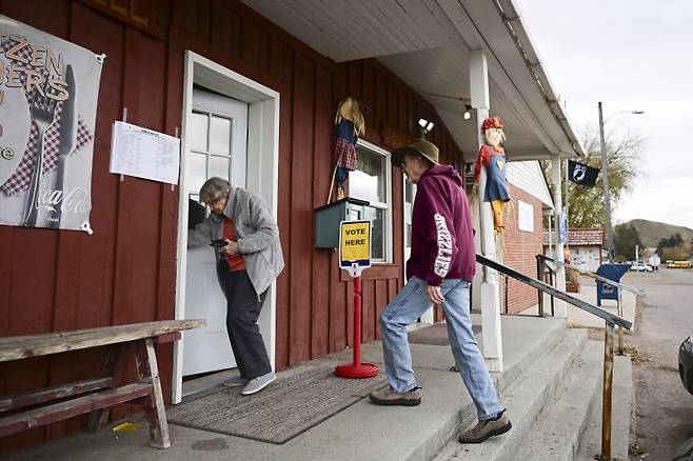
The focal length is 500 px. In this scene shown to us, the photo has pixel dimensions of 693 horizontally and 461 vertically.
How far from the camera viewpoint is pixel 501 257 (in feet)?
31.7

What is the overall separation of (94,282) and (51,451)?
85cm

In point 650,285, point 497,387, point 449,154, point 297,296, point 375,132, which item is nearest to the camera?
point 497,387

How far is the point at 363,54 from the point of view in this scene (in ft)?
15.5

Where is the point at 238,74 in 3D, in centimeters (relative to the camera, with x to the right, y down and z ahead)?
(-81, -118, 375)

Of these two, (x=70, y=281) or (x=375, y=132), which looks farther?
(x=375, y=132)

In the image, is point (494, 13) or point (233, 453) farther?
point (494, 13)

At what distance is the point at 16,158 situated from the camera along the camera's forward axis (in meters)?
2.44

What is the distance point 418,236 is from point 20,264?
207 centimetres

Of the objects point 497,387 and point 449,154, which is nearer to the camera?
point 497,387

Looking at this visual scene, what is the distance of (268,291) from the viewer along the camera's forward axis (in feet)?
12.4

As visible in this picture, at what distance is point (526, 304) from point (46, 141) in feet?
38.2

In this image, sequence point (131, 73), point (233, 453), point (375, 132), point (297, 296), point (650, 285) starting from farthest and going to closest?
point (650, 285) → point (375, 132) → point (297, 296) → point (131, 73) → point (233, 453)

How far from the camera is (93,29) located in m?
2.78

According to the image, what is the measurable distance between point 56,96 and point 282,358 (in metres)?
2.53

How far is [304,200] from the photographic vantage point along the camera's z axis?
447 centimetres

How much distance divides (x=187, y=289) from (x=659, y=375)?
5633 millimetres

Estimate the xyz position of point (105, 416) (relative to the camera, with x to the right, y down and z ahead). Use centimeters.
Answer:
(-133, 103, 275)

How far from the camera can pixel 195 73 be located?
3539 mm

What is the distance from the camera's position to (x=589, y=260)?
24.8 m

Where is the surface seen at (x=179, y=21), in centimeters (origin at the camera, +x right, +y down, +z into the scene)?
(-111, -139, 330)

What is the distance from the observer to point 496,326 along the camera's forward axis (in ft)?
12.8

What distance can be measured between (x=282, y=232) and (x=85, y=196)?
5.63 ft
